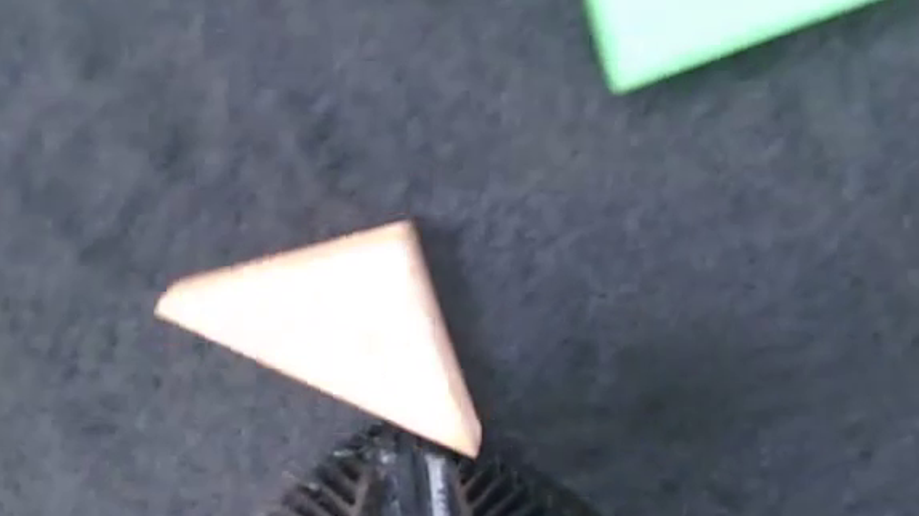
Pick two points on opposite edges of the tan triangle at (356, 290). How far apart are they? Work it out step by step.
Real size ≈ 2.4 cm
Endpoints: (313, 386), (387, 224)
Size in pixels = √((387 − 313)² + (386 − 224)²) = 178 px
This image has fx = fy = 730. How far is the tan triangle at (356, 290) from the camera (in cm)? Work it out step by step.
Depth = focal length × real size / size in pixels = 730 × 2.4 / 178 = 9.8 cm
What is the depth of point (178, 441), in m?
0.113
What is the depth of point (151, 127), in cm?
9.0
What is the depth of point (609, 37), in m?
0.077
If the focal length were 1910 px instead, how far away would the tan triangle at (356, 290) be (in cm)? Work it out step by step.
Depth = focal length × real size / size in pixels = 1910 × 2.4 / 178 = 25.8 cm
